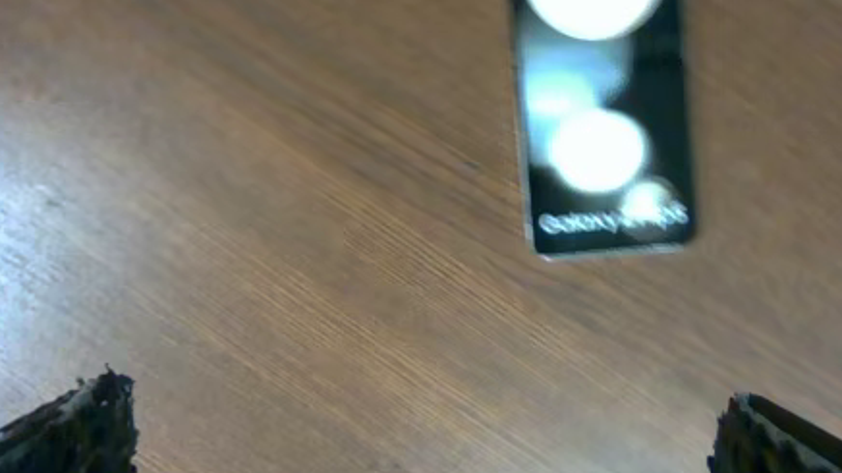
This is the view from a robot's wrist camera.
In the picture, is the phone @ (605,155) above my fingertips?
yes
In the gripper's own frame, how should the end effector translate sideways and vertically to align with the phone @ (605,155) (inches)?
3 inches right, 1 inch down
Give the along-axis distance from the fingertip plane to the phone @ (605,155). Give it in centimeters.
18 centimeters
